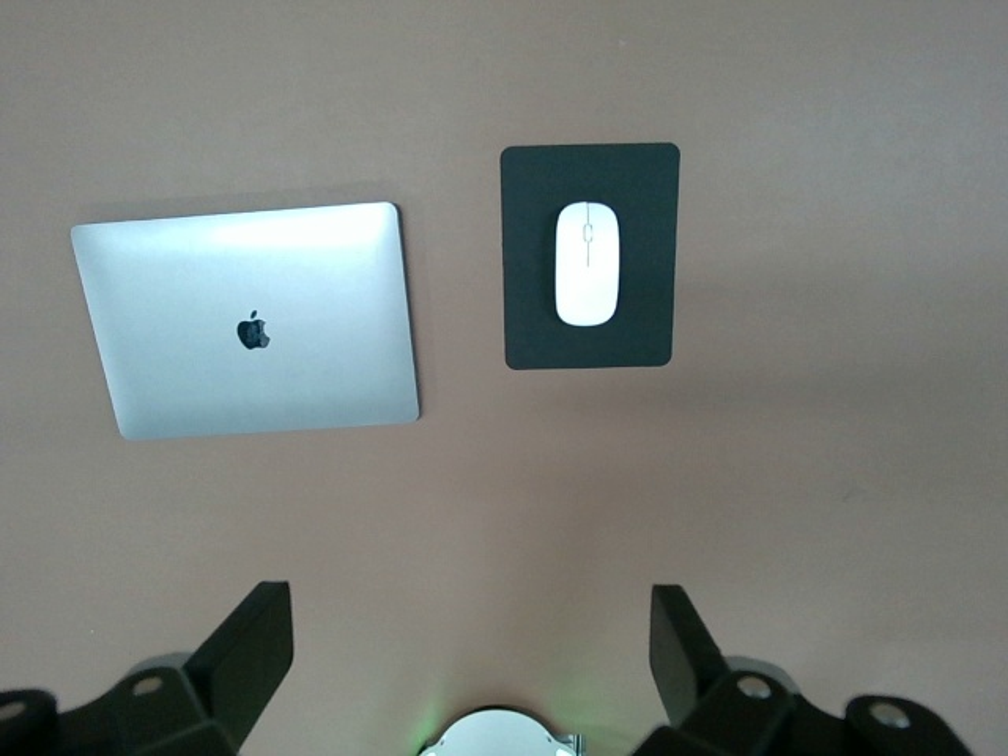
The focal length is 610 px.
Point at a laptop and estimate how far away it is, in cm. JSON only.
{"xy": [243, 322], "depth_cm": 58.5}
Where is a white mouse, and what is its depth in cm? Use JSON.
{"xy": [586, 224], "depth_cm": 55.0}
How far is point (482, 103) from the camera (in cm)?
54.4
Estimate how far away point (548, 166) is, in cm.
55.8
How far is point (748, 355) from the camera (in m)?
0.608
